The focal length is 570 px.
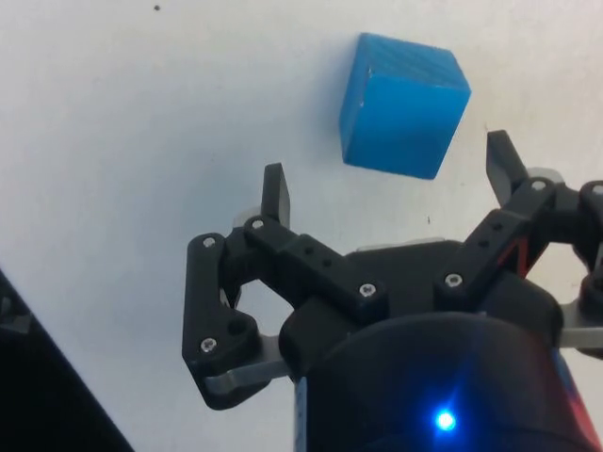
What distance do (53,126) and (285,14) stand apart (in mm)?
148

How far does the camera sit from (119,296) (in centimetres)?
41.7

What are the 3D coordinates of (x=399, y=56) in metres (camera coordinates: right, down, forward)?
(0.046, -0.086, 0.278)

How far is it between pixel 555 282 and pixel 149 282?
28.8 centimetres

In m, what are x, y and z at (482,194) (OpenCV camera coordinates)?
(0.112, -0.026, 0.361)

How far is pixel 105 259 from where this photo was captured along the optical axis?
1.294 feet

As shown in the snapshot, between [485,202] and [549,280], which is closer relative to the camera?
[485,202]

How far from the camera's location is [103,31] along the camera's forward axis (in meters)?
0.296

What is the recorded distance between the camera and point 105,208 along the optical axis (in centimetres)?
36.7

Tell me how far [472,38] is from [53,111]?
9.11 inches

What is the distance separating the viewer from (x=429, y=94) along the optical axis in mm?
263

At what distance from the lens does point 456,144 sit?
338 millimetres

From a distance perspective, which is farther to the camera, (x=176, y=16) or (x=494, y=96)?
(x=494, y=96)

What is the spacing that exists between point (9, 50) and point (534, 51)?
0.274 meters

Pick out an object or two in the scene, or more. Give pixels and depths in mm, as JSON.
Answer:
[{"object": "blue cube", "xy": [404, 105], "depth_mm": 267}]

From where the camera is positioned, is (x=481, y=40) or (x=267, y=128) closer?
(x=481, y=40)

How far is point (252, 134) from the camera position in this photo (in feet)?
1.093

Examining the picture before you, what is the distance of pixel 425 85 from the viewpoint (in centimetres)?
26.0
